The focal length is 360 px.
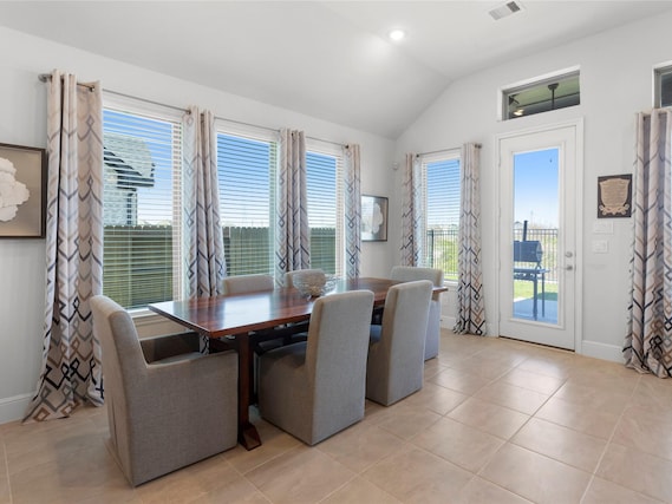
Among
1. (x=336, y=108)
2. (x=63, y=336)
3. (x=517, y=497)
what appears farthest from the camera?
(x=336, y=108)

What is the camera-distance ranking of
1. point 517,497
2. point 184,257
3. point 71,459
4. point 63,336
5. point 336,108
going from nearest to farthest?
point 517,497 < point 71,459 < point 63,336 < point 184,257 < point 336,108

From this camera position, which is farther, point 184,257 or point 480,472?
point 184,257

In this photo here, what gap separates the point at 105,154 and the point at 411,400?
312 centimetres

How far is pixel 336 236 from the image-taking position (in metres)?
4.80

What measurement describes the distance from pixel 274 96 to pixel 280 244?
1.58 m

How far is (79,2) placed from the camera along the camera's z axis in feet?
8.38

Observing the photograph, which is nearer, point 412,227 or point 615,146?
point 615,146

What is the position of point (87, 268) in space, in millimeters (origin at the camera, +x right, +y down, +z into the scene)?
(-1867, 126, 2815)

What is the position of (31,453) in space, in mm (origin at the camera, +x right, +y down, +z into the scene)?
(-1783, 1185, 2199)

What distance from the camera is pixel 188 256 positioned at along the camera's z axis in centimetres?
334

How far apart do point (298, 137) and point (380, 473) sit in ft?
11.0

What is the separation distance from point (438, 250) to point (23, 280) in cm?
437

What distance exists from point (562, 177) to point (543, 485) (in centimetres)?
321

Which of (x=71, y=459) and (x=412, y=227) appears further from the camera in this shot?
(x=412, y=227)

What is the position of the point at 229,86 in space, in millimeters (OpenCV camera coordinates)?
(-1034, -1617, 3594)

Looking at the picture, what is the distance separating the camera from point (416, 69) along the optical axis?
4.25 metres

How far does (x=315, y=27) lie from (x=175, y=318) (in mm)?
2789

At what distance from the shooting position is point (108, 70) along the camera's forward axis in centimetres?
295

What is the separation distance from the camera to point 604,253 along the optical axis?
3588 millimetres

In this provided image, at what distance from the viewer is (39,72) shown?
2658mm

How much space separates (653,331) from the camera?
3.18m

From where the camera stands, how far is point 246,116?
379 centimetres
